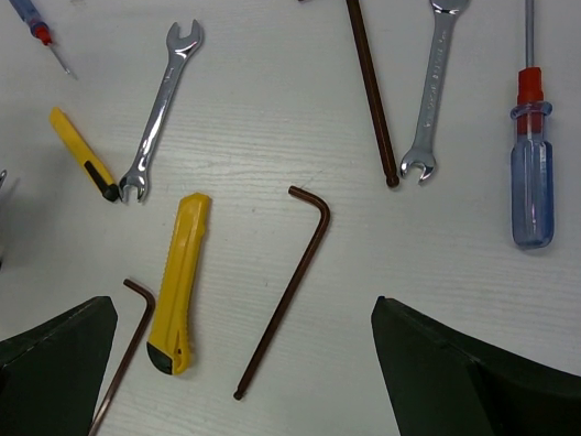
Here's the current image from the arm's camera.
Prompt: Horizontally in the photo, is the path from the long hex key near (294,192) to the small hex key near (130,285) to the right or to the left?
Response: left

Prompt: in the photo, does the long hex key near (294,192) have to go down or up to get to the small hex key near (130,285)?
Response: down

